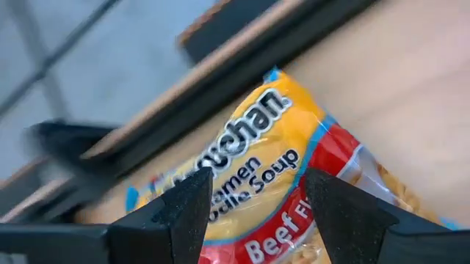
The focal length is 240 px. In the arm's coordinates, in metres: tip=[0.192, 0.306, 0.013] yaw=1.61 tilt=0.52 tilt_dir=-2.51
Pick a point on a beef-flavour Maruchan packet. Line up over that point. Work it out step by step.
Beef-flavour Maruchan packet: at (281, 136)
Going straight down, the gripper lands at: (259, 175)
Offset right in the image ≈ 0.012 m
Offset up in the image ≈ 0.018 m
Image right, in the arm's axes = (cos(yaw), sin(yaw)) = (cos(1.61), sin(1.61)) = (-0.039, 0.999)
Image up, in the arm's axes = (-sin(yaw), cos(yaw)) = (-0.999, -0.039)
Move = offset right × image right + offset up × image up = 0.012 × (-0.039, 0.999) + 0.018 × (-0.999, -0.039) = (-0.018, 0.011) m
Goal = tip + move = (0.192, 0.306) + (-0.018, 0.011) = (0.174, 0.317) m
Distance to move = √((-0.018)² + 0.011²) = 0.021 m
Lined up to begin with (within 0.02 m)? 0.021 ≥ 0.02, so no
